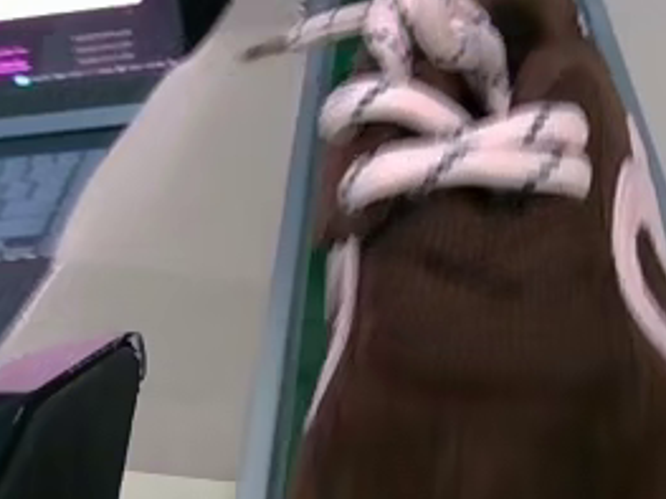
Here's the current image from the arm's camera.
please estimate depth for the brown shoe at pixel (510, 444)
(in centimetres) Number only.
11.8
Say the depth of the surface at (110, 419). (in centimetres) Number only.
9.7
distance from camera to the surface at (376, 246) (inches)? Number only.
5.5
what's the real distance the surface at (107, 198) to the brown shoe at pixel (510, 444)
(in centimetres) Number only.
26.4
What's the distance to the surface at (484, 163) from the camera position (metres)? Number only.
0.139
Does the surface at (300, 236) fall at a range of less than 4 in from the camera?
Nope.
